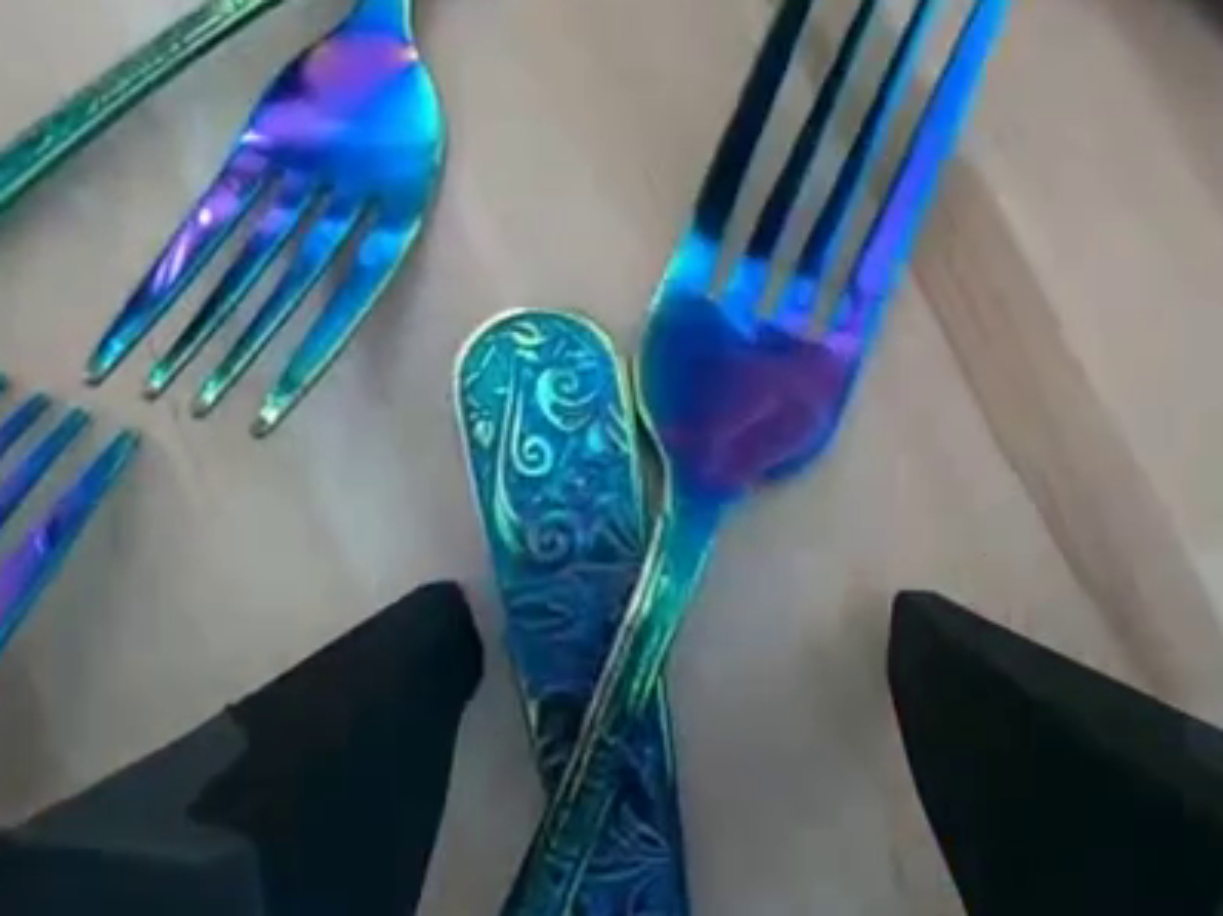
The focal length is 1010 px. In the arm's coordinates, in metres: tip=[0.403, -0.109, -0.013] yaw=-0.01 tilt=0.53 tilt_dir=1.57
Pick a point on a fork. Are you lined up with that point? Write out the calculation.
Fork: at (763, 376)
Going straight down, the gripper lands at: (683, 633)
Error right in the picture ≈ 0.008 m
Error up in the picture ≈ 0.026 m
Picture right, in the arm's axes = (cos(yaw), sin(yaw)) = (cos(-0.01), sin(-0.01)) = (1.000, -0.010)
Picture up, in the arm's axes = (-sin(yaw), cos(yaw)) = (0.010, 1.000)
Move = error right · picture right + error up · picture up = 0.008 · (1.000, -0.010) + 0.026 · (0.010, 1.000) = (0.008, 0.026) m
Target = tip + move = (0.403, -0.109) + (0.008, 0.026) = (0.411, -0.083) m
Length of the move = √(0.008² + 0.026²) = 0.027 m
Lined up (within 0.02 m)? 0.027 ≥ 0.02, so no
